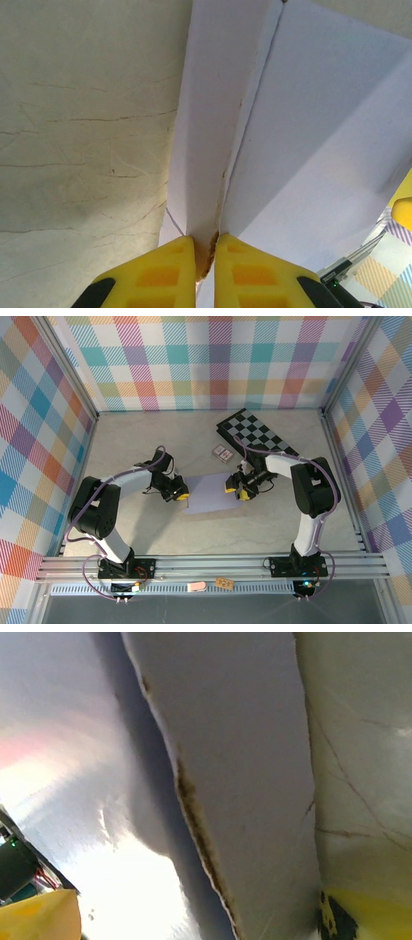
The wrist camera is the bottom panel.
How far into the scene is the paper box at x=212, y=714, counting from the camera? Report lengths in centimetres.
5.8 cm from the camera.
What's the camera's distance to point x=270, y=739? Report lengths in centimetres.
It's roughly 6.8 cm from the lens.
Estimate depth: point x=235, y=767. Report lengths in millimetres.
The camera is 64 mm from point x=235, y=767.
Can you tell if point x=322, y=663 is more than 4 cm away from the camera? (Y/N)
Y
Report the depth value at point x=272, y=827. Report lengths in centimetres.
It's about 7.7 cm away.
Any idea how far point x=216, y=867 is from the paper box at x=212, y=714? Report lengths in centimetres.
I get 2.9 cm.
